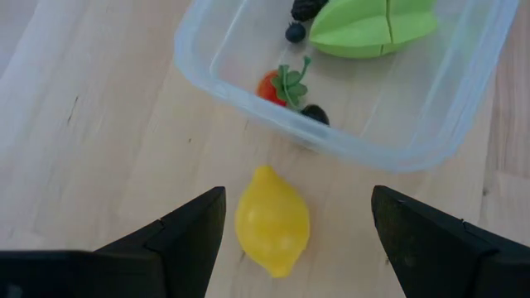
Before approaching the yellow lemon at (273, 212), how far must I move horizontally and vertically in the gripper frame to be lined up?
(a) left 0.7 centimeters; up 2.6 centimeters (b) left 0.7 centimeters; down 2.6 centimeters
b
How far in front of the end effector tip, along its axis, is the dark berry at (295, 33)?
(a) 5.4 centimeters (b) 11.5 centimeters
b
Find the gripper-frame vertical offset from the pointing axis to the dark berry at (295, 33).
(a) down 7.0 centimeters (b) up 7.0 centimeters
b
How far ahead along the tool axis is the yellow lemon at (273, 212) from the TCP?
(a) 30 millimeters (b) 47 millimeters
a
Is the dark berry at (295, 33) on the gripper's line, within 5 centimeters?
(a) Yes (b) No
b
